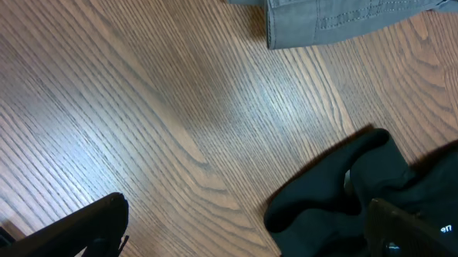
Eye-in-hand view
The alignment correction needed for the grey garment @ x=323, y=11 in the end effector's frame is 57 mm to the right and 62 mm up.
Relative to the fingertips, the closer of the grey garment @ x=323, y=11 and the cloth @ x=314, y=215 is the grey garment.
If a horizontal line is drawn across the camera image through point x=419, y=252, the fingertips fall above it.
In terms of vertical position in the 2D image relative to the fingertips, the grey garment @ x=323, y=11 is further up.
